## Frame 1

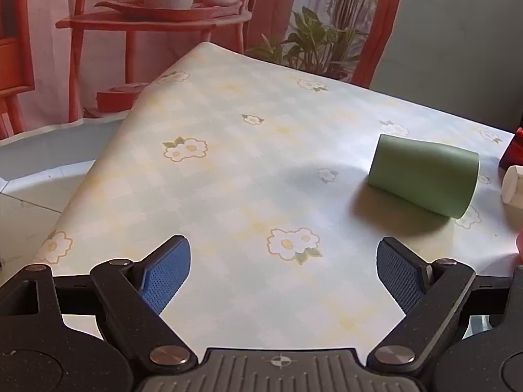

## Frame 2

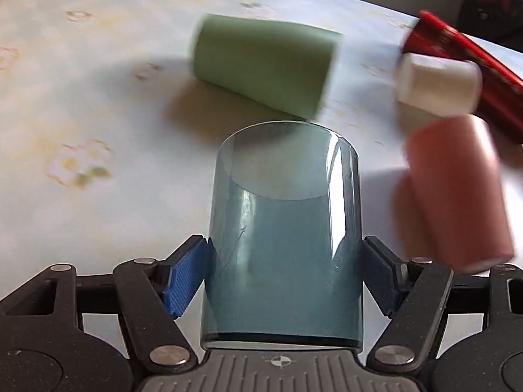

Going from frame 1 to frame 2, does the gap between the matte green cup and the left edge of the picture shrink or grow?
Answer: Shrink.
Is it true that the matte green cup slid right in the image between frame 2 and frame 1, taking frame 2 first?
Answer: Yes.
